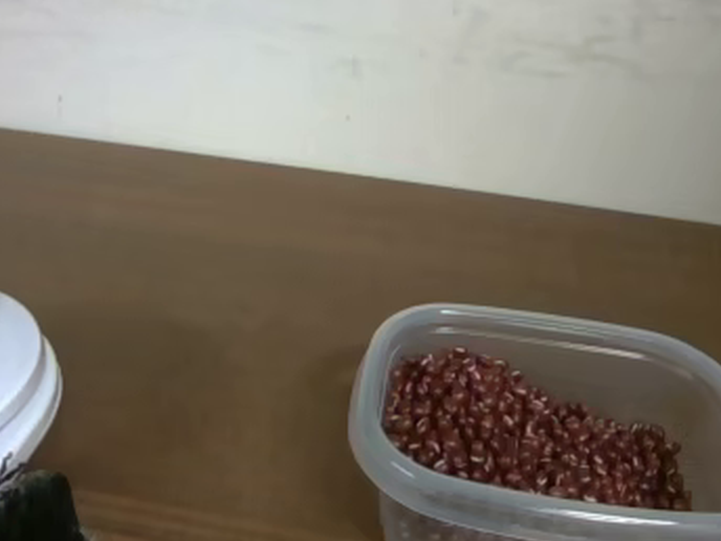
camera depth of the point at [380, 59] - 57 centimetres
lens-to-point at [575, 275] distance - 50 centimetres
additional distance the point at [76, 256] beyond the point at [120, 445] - 14 centimetres
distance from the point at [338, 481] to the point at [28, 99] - 50 centimetres
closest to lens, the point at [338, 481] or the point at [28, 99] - the point at [338, 481]
